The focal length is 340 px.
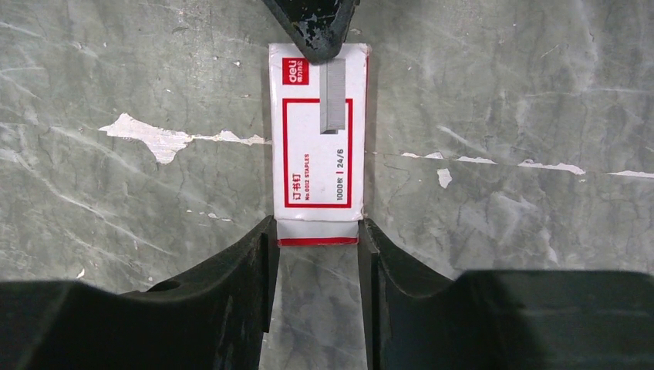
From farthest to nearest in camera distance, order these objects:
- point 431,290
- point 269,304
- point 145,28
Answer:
point 145,28 → point 269,304 → point 431,290

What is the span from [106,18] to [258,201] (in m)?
0.097

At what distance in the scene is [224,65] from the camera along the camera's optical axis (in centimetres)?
14.0

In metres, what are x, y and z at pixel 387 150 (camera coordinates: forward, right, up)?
(0.147, 0.024, 0.014)

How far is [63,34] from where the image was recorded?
137mm

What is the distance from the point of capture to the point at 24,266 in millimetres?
157

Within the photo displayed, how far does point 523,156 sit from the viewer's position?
14.8 cm

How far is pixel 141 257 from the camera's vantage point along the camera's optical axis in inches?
6.17

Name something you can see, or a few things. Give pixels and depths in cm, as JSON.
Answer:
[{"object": "little red-and-white box", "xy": [318, 146], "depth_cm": 13.1}]

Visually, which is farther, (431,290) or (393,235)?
(393,235)

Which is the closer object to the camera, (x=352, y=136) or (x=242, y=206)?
(x=352, y=136)

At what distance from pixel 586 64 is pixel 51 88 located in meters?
0.228

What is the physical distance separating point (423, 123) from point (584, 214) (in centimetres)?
8.8

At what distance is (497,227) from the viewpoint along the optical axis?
0.155m

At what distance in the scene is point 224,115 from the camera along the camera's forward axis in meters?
0.144

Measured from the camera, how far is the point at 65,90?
141mm

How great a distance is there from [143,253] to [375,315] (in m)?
0.124

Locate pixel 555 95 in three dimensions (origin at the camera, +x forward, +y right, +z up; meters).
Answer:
(0.143, 0.096, 0.038)
